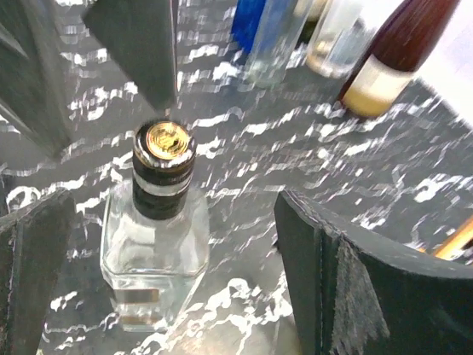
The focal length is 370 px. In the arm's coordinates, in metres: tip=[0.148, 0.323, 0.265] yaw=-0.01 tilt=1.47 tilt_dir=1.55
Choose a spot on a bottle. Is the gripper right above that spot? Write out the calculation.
Bottle: at (406, 38)
Spot straight below the gripper: (163, 318)
Gap right in the image ~ 0.289 m
Gap up in the image ~ 0.302 m
Image right, in the arm's axes = (cos(yaw), sin(yaw)) = (cos(-0.01), sin(-0.01)) = (1.000, -0.010)
Image up, in the arm's axes = (-sin(yaw), cos(yaw)) = (0.010, 1.000)
Move = gap right * image right + gap up * image up = 0.289 * (1.000, -0.010) + 0.302 * (0.010, 1.000) = (0.292, 0.299) m
New position = tip + move = (0.148, 0.323) + (0.292, 0.299) = (0.440, 0.622) m
Length of the move = sqrt(0.292**2 + 0.299**2) = 0.418 m
Lined up (within 0.02 m)? 0.418 >= 0.02, so no
